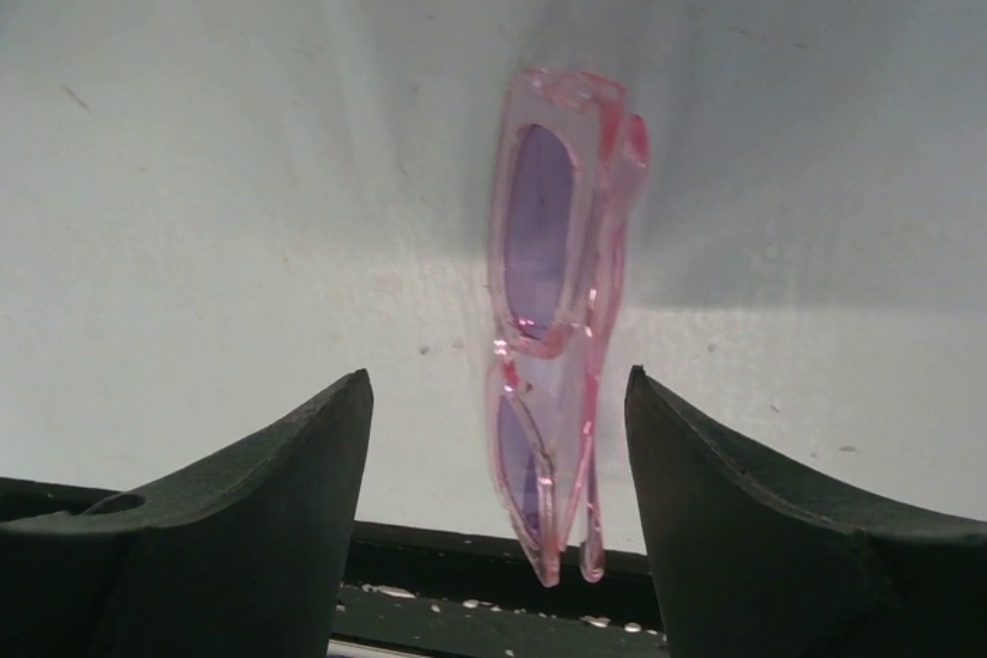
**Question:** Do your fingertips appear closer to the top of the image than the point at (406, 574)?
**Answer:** yes

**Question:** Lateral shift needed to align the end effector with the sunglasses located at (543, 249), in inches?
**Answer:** 0.5 inches to the right

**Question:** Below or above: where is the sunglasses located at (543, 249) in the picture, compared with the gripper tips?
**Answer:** above

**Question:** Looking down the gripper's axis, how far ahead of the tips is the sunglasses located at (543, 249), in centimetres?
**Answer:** 3.9 centimetres

